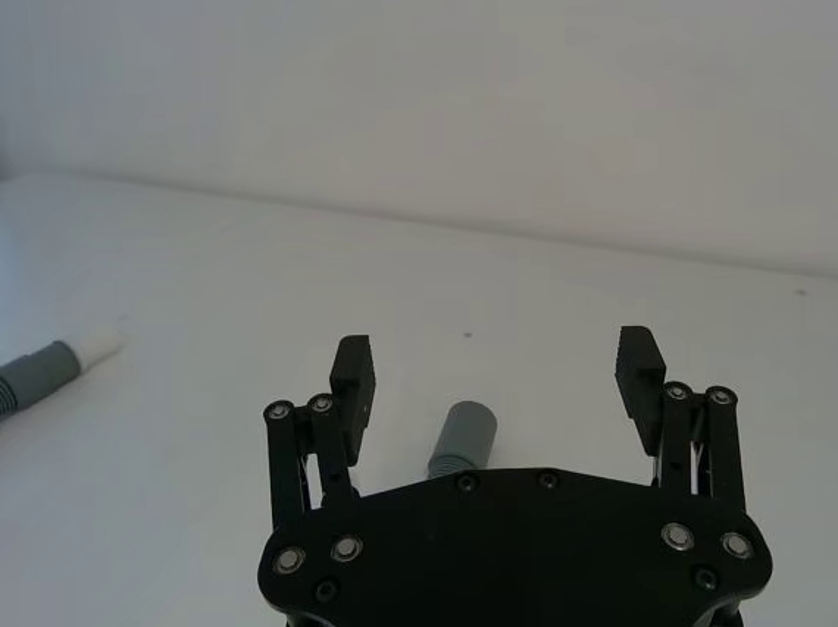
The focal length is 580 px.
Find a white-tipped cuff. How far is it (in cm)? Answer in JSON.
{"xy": [66, 364], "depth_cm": 34.6}
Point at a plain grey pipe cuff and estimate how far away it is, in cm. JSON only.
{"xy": [463, 436], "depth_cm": 28.3}
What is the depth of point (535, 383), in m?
0.343
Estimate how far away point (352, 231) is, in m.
0.523
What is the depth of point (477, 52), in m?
0.437
